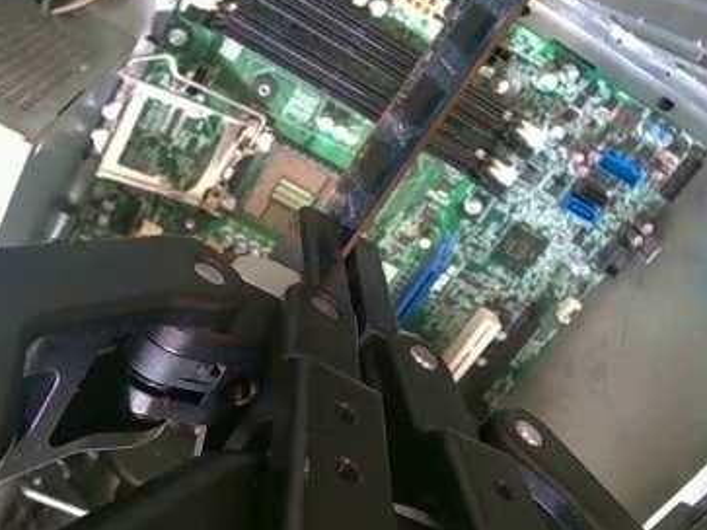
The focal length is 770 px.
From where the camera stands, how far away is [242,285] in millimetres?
117

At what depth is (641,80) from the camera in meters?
0.364

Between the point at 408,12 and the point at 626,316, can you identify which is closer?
the point at 408,12

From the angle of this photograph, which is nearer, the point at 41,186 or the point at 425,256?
the point at 41,186

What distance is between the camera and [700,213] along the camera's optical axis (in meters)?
0.362

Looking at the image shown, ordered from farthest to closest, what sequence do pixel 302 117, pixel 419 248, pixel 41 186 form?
1. pixel 419 248
2. pixel 302 117
3. pixel 41 186

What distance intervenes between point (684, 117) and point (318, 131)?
6.78 inches

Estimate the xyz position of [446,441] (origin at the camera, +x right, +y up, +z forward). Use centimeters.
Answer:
(1.2, -2.2, 9.6)

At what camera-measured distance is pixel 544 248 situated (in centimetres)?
38.7

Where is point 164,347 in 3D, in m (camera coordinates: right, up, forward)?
(-0.026, -0.011, 0.105)

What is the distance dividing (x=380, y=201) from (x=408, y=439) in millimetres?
58

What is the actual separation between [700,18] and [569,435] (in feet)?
0.655

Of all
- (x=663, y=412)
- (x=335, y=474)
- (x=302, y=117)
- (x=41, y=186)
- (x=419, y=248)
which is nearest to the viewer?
(x=335, y=474)

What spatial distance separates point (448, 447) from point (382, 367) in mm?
27

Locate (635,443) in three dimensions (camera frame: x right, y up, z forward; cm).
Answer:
(11.8, -7.5, 32.9)

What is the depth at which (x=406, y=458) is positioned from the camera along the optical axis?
102 millimetres

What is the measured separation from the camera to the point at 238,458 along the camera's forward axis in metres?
0.086

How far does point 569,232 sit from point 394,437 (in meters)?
0.298

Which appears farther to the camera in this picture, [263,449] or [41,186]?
[41,186]

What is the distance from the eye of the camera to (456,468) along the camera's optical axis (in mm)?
91

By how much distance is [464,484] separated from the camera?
8.9cm

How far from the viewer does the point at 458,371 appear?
0.399 m
